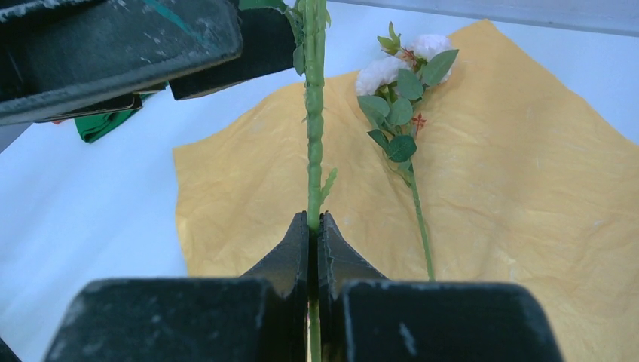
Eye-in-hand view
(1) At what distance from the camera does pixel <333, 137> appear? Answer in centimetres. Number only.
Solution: 43.6
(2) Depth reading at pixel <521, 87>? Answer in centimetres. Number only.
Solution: 41.8
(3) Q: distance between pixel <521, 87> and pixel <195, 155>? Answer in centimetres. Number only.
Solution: 45.5
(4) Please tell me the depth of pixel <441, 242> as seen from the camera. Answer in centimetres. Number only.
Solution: 33.6
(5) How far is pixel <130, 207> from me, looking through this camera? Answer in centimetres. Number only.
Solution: 45.7
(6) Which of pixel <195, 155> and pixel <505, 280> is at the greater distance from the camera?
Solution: pixel <195, 155>
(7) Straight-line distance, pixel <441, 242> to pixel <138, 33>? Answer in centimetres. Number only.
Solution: 32.2
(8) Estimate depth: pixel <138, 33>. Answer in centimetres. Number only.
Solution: 8.6
